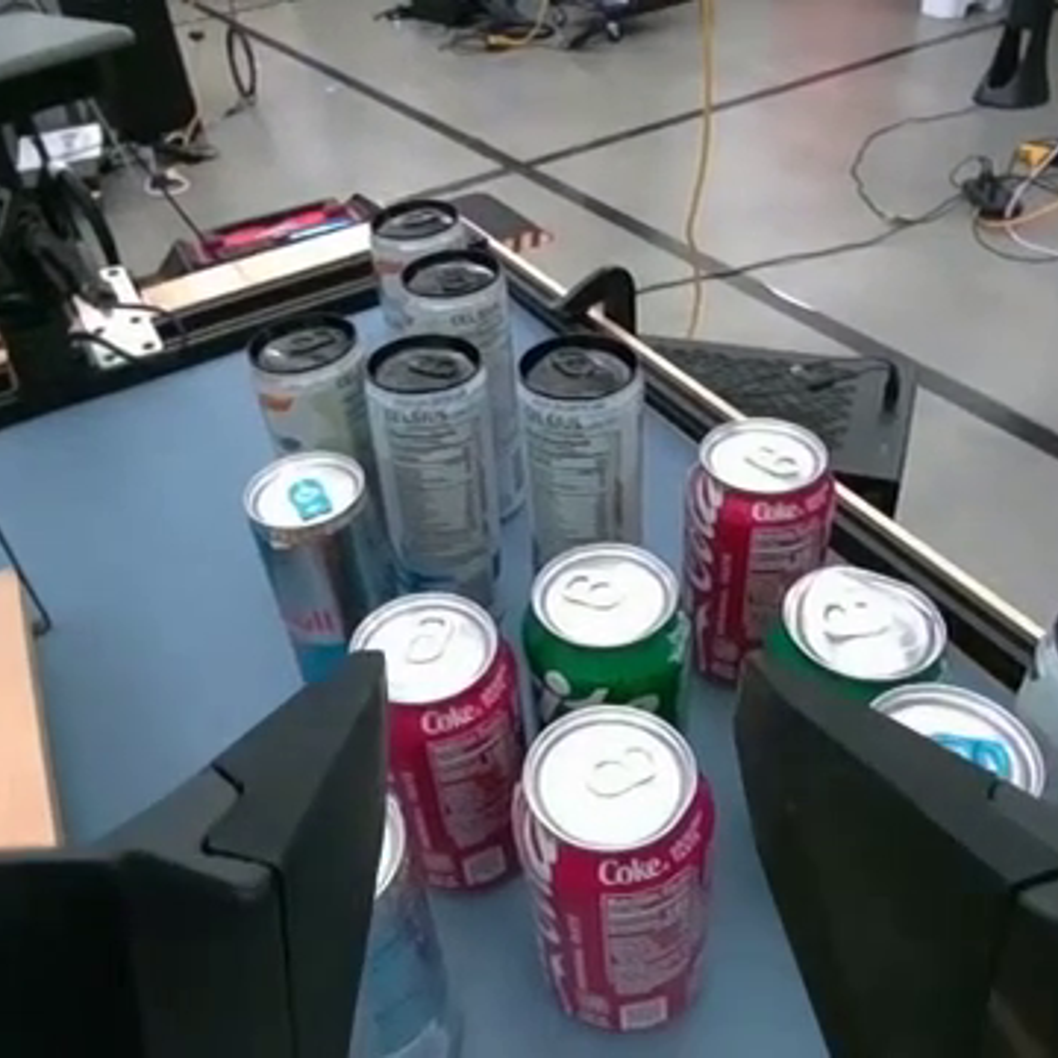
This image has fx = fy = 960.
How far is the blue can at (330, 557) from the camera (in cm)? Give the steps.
True size ≈ 5.2 cm
Endpoints: (271, 578), (385, 539)
Size in the image = √((385 − 271)² + (578 − 539)²) = 120 px
Distance = focal length × true size ÷ size in the image = 960 × 5.2 ÷ 120 = 41.6 cm
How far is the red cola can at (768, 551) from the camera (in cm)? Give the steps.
True size ≈ 6.0 cm
Endpoints: (686, 551), (824, 551)
Size in the image = 824 − 686 = 138 px
Distance = focal length × true size ÷ size in the image = 960 × 6.0 ÷ 138 = 41.7 cm
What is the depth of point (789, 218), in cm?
289.9
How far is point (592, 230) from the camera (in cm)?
295.6
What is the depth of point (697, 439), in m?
0.634
